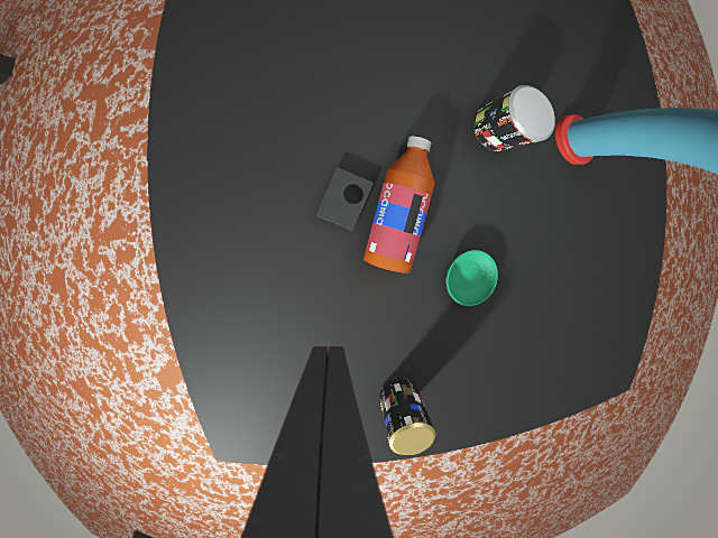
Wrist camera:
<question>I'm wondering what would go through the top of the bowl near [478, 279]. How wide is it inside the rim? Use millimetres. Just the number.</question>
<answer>80</answer>
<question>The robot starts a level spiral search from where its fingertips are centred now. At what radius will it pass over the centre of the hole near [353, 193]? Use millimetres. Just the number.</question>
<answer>75</answer>
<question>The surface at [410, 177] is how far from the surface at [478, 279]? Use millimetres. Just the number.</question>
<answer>202</answer>
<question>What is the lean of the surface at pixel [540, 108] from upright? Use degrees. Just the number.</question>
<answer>90</answer>
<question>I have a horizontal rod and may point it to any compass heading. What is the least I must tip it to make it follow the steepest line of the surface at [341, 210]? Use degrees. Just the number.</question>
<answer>0</answer>
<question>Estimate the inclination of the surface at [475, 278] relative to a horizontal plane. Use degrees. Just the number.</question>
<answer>1</answer>
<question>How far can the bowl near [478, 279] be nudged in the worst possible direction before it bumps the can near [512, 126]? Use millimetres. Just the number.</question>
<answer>154</answer>
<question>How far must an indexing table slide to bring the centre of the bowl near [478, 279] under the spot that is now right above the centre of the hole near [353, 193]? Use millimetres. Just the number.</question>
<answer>211</answer>
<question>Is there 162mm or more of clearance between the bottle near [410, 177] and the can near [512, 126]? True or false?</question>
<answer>false</answer>
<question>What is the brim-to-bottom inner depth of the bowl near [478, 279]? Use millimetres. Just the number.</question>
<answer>18</answer>
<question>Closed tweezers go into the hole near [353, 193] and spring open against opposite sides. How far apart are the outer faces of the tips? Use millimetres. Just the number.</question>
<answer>27</answer>
